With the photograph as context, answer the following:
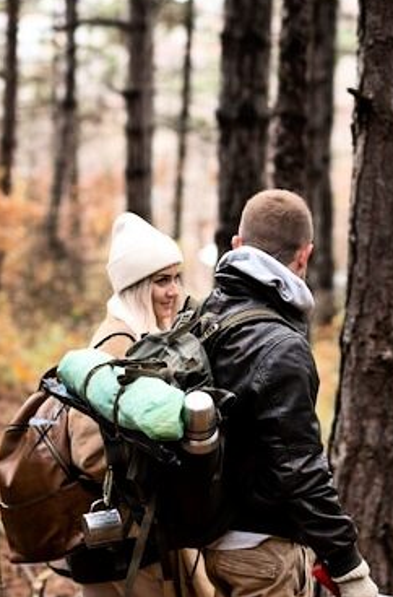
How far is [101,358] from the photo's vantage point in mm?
7037

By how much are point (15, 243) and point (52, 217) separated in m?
1.92

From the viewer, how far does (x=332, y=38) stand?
34164 millimetres

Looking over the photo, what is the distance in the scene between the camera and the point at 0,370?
2821 cm

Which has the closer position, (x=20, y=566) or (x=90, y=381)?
(x=90, y=381)

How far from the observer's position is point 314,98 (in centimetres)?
3125

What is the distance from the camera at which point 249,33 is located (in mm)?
17043

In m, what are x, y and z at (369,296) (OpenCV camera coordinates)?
(0.80, -0.01, 10.05)

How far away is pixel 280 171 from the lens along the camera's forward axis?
16285 millimetres

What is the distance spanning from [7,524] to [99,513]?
753 mm

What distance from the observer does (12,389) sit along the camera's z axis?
2750 centimetres

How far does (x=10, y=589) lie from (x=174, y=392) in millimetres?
7997

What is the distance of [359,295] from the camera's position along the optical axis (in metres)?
10.1

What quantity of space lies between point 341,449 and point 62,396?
3311 millimetres

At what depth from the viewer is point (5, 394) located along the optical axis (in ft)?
88.5

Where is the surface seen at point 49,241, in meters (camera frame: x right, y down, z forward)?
(-2.63, -1.02, 38.69)

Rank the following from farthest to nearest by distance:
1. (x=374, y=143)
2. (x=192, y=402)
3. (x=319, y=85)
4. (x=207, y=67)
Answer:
(x=207, y=67)
(x=319, y=85)
(x=374, y=143)
(x=192, y=402)

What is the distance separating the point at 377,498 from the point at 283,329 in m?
3.24

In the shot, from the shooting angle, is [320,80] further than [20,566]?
Yes

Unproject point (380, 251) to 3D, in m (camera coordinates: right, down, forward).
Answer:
(0.85, -0.22, 9.94)

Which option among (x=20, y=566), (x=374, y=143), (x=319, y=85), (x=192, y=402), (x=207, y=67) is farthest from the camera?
(x=207, y=67)

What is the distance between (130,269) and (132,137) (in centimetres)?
1854
